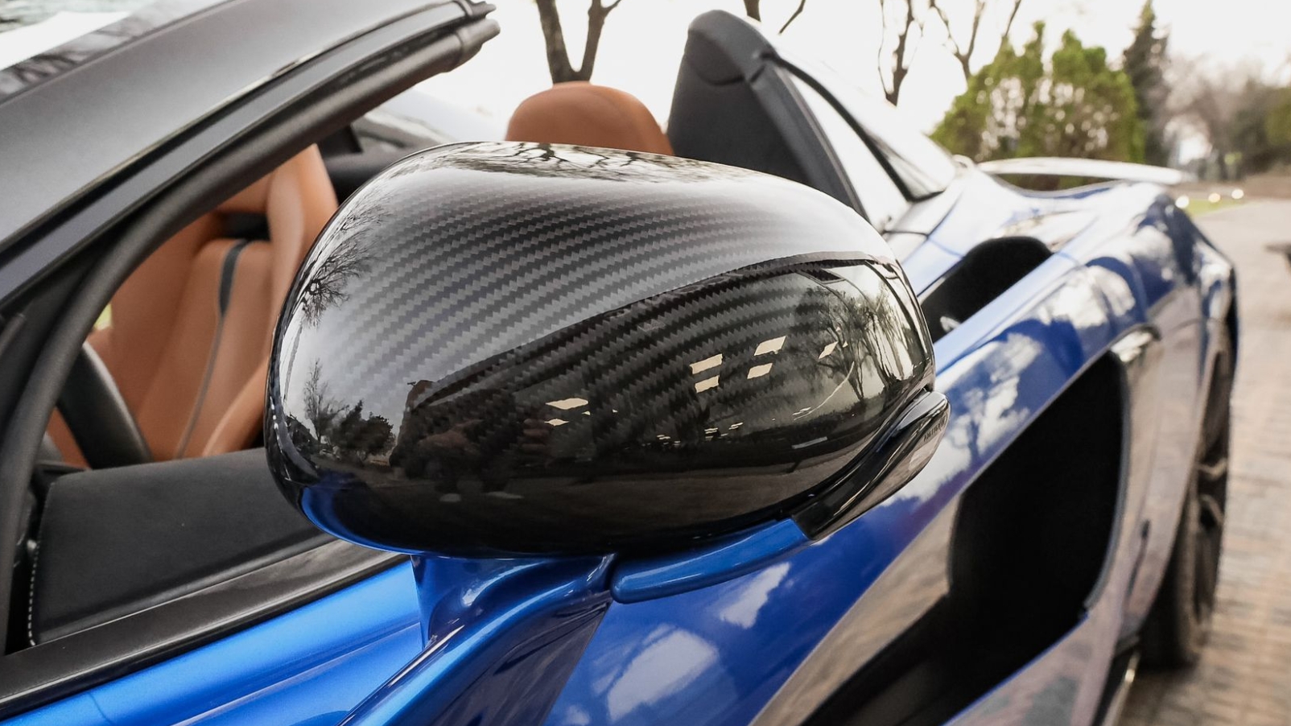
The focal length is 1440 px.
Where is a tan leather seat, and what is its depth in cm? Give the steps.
Pixel: (212, 318)
Endpoints: (76, 459), (311, 147)
Span in the image = sqrt((311 - 76)^2 + (459 - 147)^2) = 391 px
True span: about 41.3 cm
Depth = focal length * true span / span in the image = 1440 * 41.3 / 391 = 152.1 cm
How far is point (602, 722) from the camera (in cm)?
79.0
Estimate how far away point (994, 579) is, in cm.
124.4
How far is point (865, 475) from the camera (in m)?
0.69
